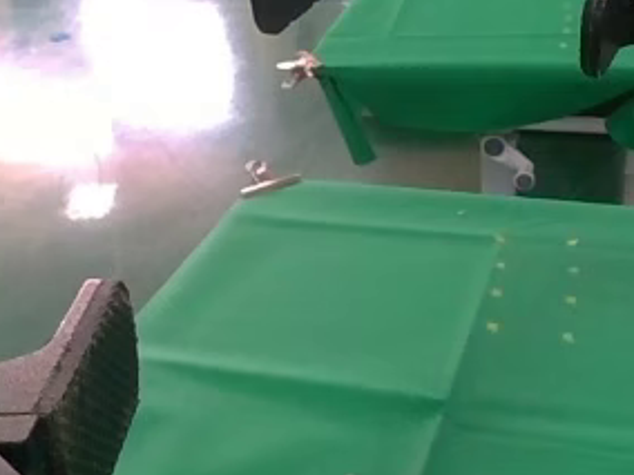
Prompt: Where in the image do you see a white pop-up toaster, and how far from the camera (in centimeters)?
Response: Not in view

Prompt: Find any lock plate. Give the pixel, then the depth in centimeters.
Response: Not in frame

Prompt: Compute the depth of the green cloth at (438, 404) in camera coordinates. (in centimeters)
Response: 82.2 cm

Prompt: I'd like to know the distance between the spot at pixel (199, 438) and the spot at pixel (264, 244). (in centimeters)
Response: 29.0 cm

